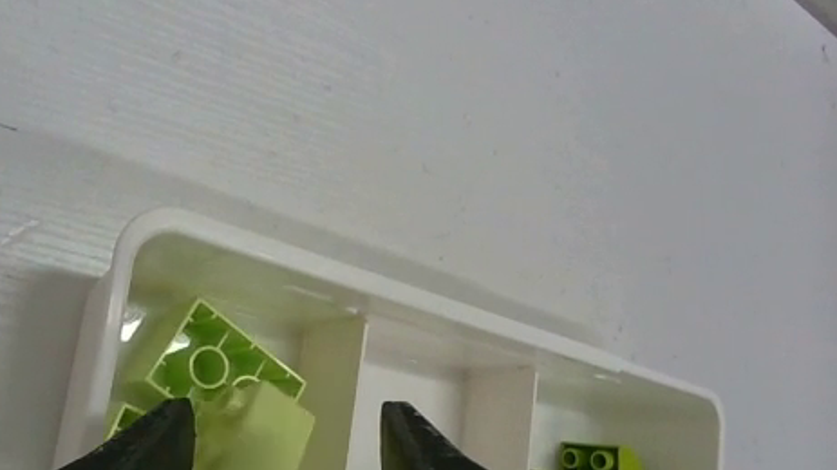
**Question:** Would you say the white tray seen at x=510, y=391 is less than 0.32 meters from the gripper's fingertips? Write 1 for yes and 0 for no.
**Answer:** 1

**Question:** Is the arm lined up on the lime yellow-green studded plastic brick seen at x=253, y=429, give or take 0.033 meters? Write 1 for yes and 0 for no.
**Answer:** 0

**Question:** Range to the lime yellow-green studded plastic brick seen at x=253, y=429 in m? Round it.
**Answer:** 0.21

